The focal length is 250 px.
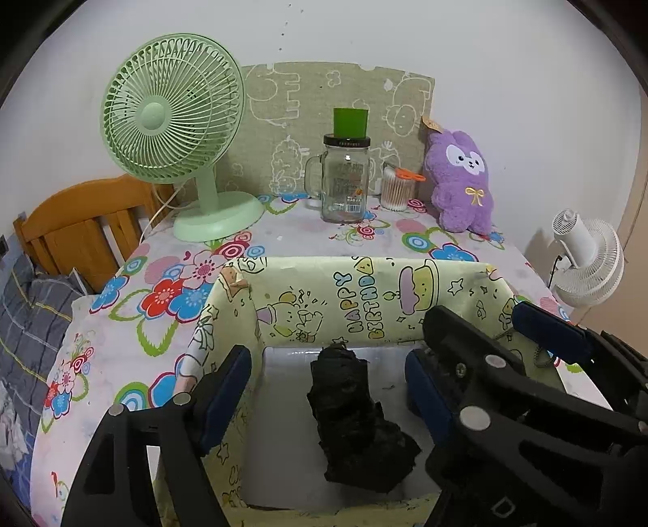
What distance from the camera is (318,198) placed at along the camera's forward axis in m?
0.48

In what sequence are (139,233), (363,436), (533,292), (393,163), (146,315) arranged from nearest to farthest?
1. (363,436)
2. (146,315)
3. (533,292)
4. (393,163)
5. (139,233)

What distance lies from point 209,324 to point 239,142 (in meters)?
0.45

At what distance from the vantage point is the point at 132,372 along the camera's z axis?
179 mm

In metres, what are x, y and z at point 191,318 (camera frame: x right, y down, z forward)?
(-0.145, 0.038, 0.238)

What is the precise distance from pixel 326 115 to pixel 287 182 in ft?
0.54

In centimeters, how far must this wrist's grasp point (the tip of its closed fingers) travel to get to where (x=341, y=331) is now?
5.5

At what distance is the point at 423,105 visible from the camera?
379 millimetres

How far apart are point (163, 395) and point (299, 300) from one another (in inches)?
6.02

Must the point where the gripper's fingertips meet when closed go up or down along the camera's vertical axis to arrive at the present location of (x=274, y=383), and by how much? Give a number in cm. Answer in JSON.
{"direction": "down", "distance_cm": 4.3}

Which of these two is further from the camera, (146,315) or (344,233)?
(344,233)

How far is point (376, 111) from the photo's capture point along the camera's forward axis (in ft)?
1.29

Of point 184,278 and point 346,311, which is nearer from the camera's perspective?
point 346,311

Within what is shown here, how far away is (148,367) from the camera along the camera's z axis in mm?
187

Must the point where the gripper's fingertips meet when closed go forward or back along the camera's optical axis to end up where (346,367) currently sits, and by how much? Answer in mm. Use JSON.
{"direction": "forward", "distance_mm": 21}

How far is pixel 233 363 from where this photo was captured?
0.317 feet

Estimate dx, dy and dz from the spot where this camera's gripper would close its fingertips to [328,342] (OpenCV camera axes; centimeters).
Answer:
(0.1, 1.2, 6.3)

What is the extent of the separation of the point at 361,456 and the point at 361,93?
1.723ft

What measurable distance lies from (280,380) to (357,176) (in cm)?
30.5

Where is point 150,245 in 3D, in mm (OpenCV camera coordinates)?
(-307, -67, 351)

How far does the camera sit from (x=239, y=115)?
241mm

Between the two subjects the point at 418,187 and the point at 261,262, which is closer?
the point at 261,262

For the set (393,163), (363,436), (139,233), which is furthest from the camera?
(139,233)

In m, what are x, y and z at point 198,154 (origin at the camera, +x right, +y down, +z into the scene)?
(-0.162, -0.163, 0.255)

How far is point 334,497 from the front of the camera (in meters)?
0.12

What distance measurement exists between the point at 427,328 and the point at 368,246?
257 mm

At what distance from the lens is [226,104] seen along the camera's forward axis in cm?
22.0
